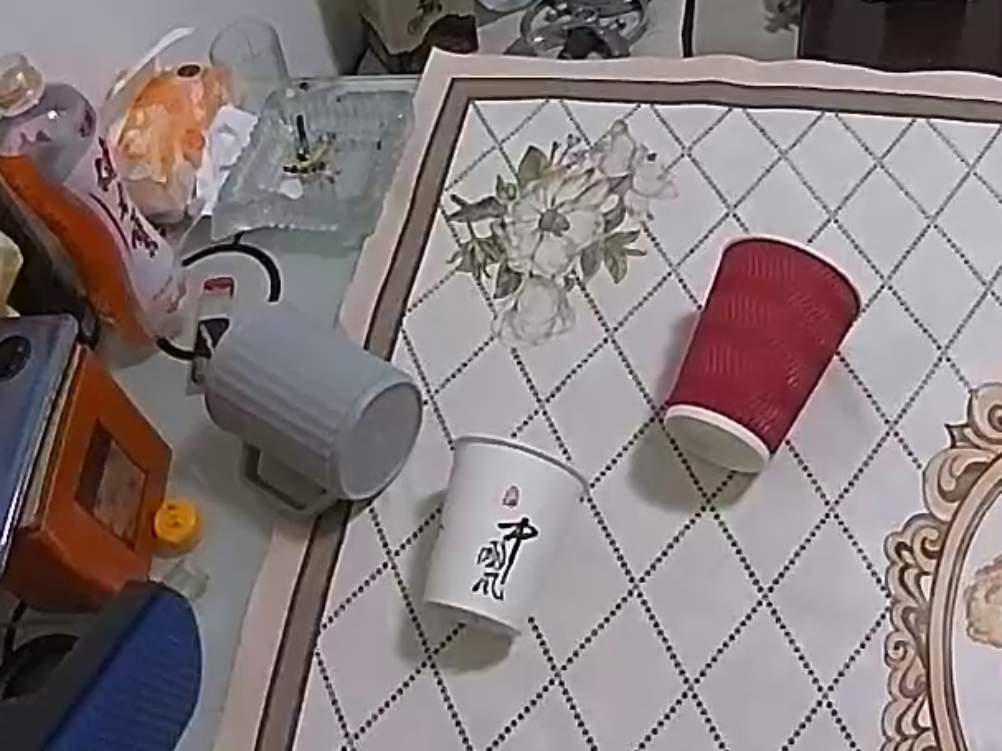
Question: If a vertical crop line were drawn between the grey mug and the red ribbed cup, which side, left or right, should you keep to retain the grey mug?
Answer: Left.

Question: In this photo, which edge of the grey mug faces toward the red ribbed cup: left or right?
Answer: Right.

